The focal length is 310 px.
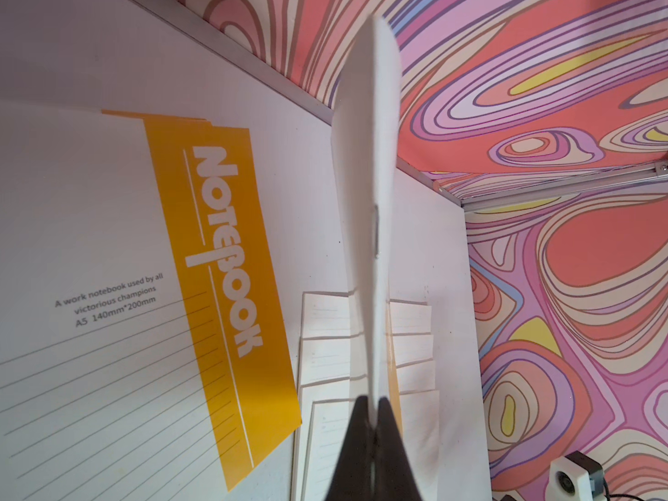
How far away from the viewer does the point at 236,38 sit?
27.4cm

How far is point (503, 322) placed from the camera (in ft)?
2.505

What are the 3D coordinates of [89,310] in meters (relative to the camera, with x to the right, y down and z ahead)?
(-0.120, 0.027, 0.169)

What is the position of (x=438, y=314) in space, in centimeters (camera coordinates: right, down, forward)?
(19.0, 10.7, 54.2)

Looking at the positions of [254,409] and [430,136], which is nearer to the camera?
[254,409]

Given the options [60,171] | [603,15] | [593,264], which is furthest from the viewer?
[593,264]

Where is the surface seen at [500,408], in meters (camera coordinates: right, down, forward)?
(0.430, 0.379, 0.757)

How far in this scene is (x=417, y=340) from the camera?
0.446 metres

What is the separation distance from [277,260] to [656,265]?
2.617 feet

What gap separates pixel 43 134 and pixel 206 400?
6.27 inches

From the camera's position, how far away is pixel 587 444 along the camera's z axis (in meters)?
0.640

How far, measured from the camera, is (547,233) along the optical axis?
0.710 metres

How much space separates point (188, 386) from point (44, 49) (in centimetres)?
18.1

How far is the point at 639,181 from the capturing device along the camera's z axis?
59.6 centimetres

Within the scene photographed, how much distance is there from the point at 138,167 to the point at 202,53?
0.097 m

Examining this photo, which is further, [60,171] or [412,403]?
[412,403]

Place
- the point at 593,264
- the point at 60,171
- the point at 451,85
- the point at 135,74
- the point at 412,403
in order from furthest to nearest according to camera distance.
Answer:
the point at 593,264 → the point at 412,403 → the point at 451,85 → the point at 135,74 → the point at 60,171

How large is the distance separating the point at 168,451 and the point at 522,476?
0.869 m

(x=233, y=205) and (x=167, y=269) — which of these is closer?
(x=167, y=269)

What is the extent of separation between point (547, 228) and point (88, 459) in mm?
861

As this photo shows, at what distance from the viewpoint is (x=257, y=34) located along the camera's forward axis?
0.271m

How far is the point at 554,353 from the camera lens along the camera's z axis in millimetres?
689

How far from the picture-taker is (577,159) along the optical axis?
57.3 centimetres
